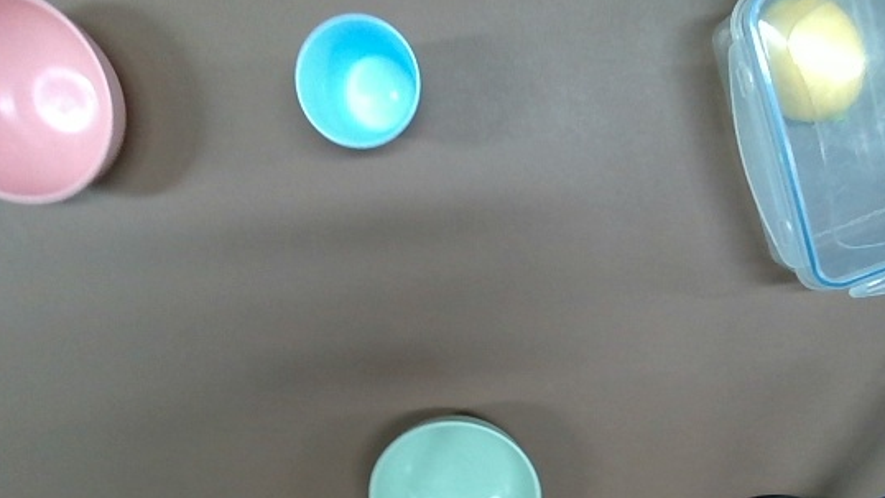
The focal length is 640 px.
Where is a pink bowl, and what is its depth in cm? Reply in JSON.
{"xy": [41, 119], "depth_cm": 46.0}
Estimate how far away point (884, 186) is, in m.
0.430
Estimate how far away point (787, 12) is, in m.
0.401
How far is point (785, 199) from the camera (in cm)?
42.3
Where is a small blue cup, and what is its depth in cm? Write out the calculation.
Position in the image: (356, 63)
Edge pixels: (314, 124), (402, 36)
Size in the image = sqrt((402 - 314)^2 + (124 - 36)^2) = 124 px
Real size: about 8.0 cm
Depth = focal length * real size / size in the image = 640 * 8.0 / 124 = 41.3 cm
